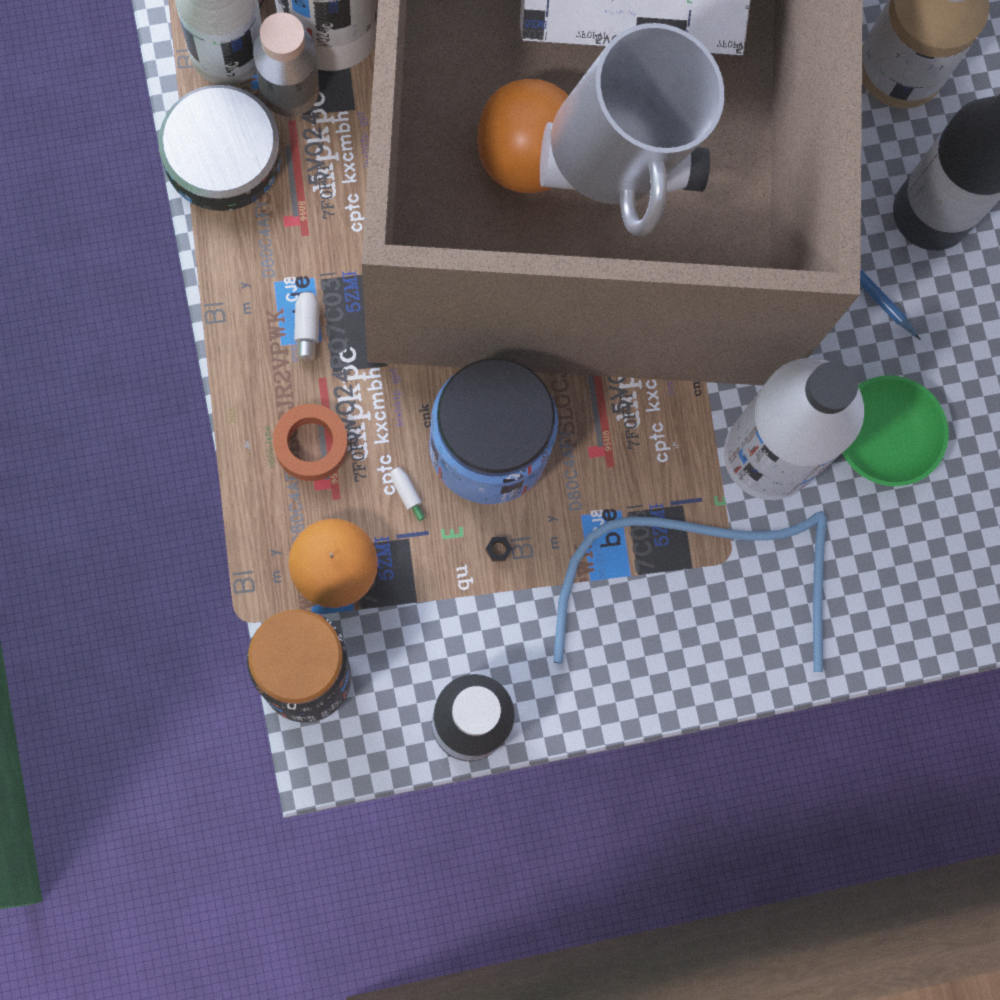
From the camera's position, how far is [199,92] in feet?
4.26

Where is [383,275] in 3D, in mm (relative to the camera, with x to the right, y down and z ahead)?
(-71, -136, 1109)

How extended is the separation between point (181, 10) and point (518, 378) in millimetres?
342

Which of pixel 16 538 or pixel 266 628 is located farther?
pixel 16 538

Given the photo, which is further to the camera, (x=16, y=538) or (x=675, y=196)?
(x=16, y=538)

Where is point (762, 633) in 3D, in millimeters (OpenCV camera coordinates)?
(184, 94, 1284)

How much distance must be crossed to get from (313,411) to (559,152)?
249mm

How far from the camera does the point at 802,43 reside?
1.26m

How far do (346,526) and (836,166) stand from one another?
0.40m

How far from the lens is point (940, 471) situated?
1313mm

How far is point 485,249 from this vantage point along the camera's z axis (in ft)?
4.34

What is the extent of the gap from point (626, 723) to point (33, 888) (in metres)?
0.89

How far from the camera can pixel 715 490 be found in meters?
1.30

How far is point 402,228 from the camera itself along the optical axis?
1.32 m

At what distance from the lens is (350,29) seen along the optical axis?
4.225 feet

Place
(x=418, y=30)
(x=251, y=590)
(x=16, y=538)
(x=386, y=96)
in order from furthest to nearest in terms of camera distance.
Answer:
1. (x=16, y=538)
2. (x=418, y=30)
3. (x=251, y=590)
4. (x=386, y=96)

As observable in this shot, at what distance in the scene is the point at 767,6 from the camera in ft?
4.50

